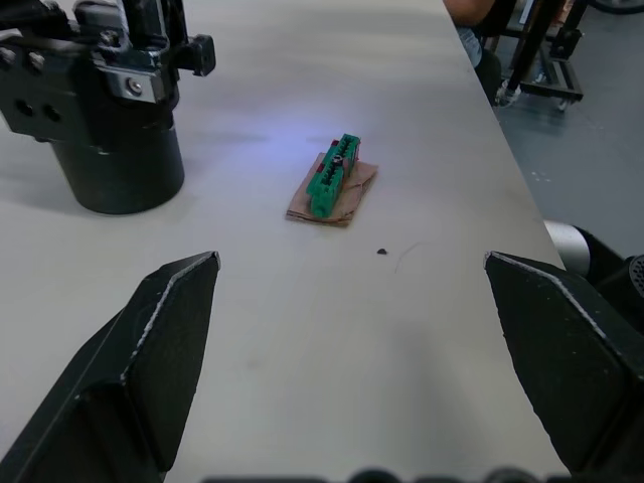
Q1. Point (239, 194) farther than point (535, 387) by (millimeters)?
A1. Roughly 100 mm.

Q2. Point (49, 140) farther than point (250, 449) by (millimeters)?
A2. Roughly 36 mm.

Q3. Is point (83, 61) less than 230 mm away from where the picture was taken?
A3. Yes.

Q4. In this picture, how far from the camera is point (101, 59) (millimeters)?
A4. Around 123 mm.

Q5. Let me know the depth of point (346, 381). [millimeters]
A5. Somewhere near 117 mm.

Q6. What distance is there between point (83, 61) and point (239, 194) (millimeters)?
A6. Somewhere around 77 mm.

